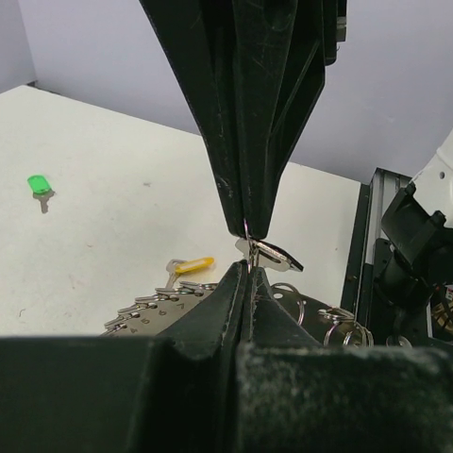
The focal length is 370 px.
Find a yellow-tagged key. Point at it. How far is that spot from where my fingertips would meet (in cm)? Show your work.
Where the fingertips would meet: at (248, 273), depth: about 14.9 cm
Yellow-tagged key: at (201, 263), depth: about 44.2 cm
Ahead = object depth - fingertip depth = 44.2 - 14.9 = 29.3 cm
Right of the fingertips: about -6.6 cm
Down from the fingertips: about 2.2 cm
Total distance = sqrt(ahead^2 + right^2 + down^2) = sqrt(29.3^2 + (-6.6)^2 + 2.2^2) = 30.1 cm
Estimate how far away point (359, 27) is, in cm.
56.2
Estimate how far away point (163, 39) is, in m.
0.11
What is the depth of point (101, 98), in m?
0.78
